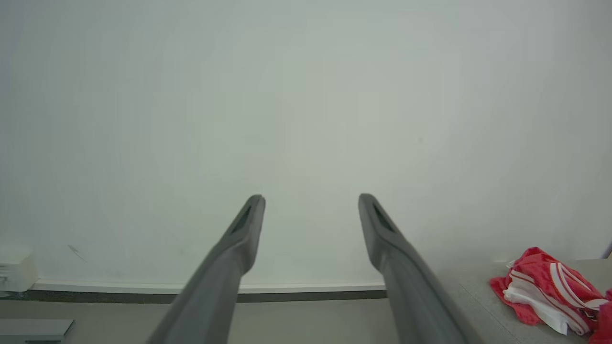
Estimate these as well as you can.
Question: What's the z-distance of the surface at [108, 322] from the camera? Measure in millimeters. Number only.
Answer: 583

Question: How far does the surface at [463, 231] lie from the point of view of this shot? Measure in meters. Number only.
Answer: 0.826

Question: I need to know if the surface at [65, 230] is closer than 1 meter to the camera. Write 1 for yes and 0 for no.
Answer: 1

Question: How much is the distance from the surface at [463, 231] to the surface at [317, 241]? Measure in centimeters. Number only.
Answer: 54.3

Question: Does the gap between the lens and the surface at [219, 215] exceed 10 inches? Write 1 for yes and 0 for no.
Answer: 1

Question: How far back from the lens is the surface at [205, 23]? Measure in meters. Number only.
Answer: 0.457

